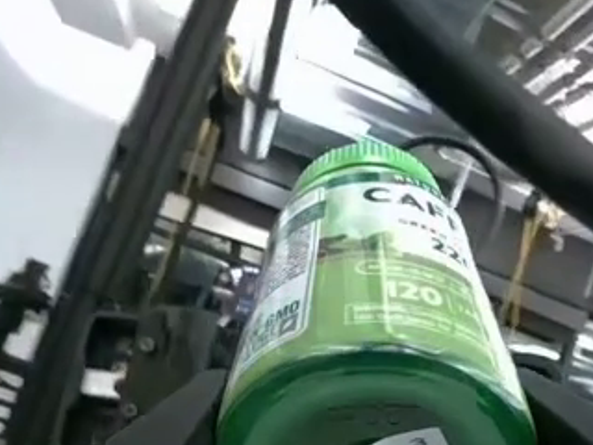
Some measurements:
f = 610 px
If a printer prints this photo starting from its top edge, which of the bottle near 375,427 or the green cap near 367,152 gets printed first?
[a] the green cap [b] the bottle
a
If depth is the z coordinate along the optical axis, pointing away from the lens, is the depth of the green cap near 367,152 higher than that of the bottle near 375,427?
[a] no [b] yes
b
